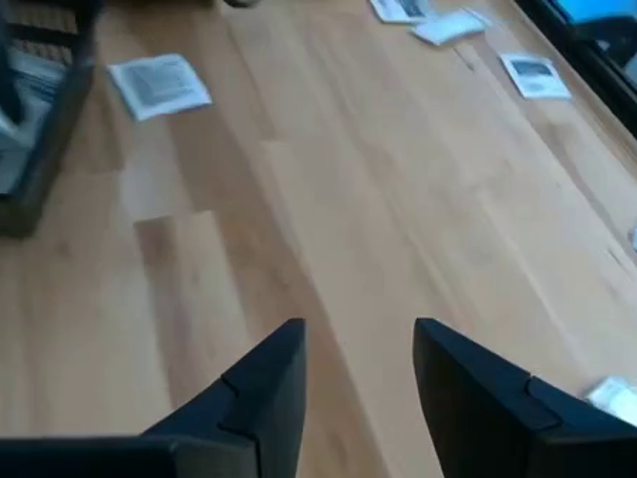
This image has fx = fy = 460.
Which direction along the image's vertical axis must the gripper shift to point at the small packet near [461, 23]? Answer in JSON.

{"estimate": "up"}

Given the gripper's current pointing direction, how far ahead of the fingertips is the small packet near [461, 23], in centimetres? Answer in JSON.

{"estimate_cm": 38}

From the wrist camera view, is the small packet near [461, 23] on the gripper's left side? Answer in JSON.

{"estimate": false}

